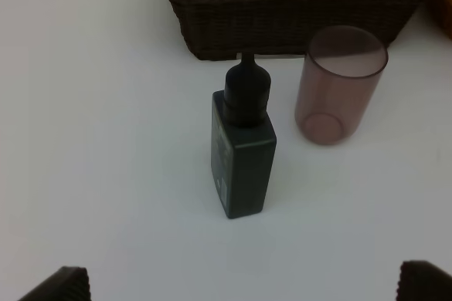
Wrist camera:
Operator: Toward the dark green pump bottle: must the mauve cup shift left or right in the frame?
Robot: Left
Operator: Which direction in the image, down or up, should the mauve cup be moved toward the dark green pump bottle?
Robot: Down
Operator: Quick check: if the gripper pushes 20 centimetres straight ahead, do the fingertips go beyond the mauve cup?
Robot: No
